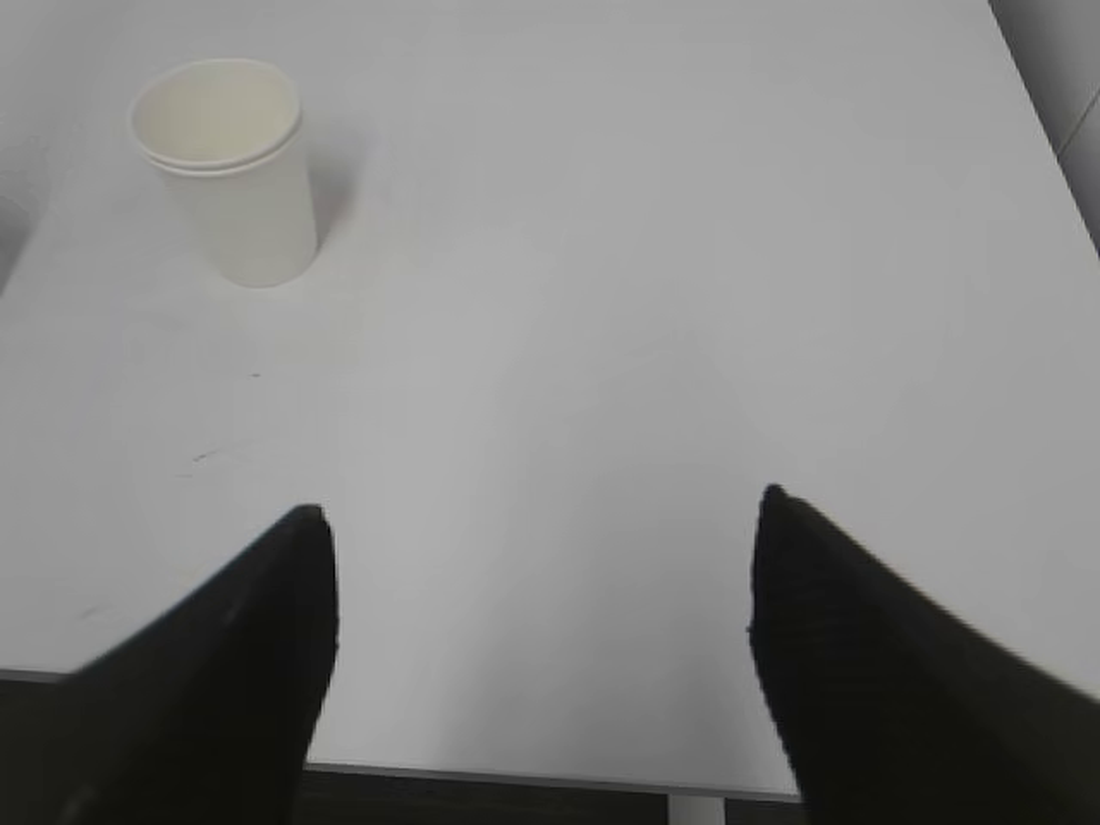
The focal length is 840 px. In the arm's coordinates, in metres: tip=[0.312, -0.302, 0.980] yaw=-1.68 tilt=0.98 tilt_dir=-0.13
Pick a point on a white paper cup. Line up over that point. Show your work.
White paper cup: at (215, 124)
Where the gripper would land: (514, 770)
Offset right in the image ≈ -0.145 m
Offset up in the image ≈ 0.277 m
Image right, in the arm's axes = (cos(yaw), sin(yaw)) = (cos(-1.68), sin(-1.68)) = (-0.109, -0.994)
Image up, in the arm's axes = (-sin(yaw), cos(yaw)) = (0.994, -0.109)
Move = offset right · image right + offset up · image up = -0.145 · (-0.109, -0.994) + 0.277 · (0.994, -0.109) = (0.291, 0.114) m
Goal = tip + move = (0.312, -0.302) + (0.291, 0.114) = (0.603, -0.188) m
Distance to move = √(0.291² + 0.114²) = 0.313 m
Lined up before the move (within 0.02 m)? 0.313 ≥ 0.02, so no
